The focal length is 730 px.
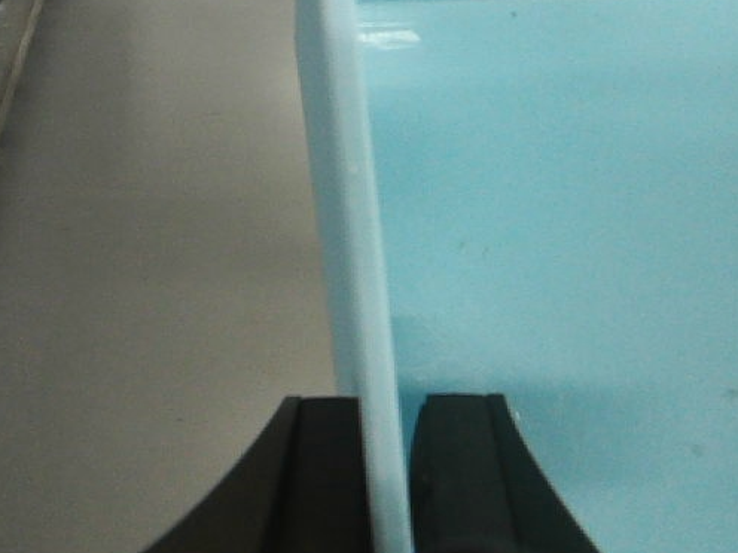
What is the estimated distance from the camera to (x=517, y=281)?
15.8cm

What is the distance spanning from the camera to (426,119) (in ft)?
0.569

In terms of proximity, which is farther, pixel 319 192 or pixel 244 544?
pixel 319 192

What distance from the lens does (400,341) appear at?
0.542 ft

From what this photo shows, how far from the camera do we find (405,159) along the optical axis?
0.171 metres

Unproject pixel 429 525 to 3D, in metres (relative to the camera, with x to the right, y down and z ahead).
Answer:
(0.006, 0.027, 0.080)

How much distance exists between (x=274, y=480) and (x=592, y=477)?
0.299 ft

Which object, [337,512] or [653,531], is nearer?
[337,512]

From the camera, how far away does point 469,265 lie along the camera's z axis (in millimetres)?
159

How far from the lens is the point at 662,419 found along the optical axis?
157 mm

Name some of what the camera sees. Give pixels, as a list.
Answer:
- blue bin (592,207)

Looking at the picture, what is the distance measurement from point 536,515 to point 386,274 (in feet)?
0.318

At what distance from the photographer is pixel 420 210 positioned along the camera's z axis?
0.163 meters

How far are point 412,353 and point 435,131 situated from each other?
0.173 feet

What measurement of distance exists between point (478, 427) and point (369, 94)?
4.11 inches

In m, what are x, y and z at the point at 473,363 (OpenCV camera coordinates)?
(0.022, 0.018, 0.152)

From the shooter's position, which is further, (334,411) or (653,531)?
(653,531)

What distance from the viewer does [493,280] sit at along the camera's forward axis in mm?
157
